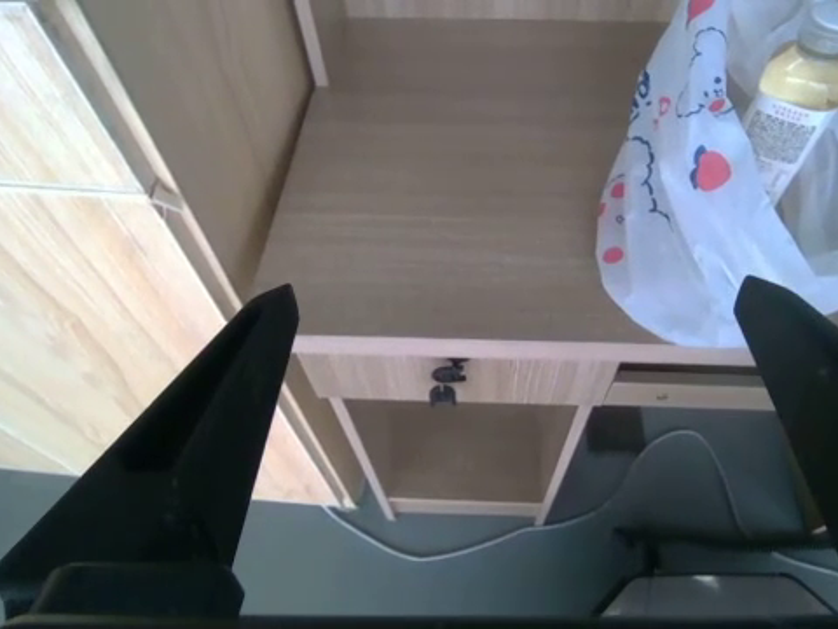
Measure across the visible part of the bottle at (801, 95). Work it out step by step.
Actual span: about 5.9 cm
Opposite edges: (764, 71), (831, 115)
Apparent span = sqrt((831 - 764)^2 + (115 - 71)^2) = 80 px
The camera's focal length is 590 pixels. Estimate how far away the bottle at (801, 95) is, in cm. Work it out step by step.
Depth = focal length * actual span / apparent span = 590 * 5.9 / 80 = 43.5 cm
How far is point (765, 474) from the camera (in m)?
1.125
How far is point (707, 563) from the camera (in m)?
1.037
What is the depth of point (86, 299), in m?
0.525
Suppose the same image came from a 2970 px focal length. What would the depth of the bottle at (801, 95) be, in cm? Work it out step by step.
Depth = focal length * actual span / apparent span = 2970 * 5.9 / 80 = 219.0 cm
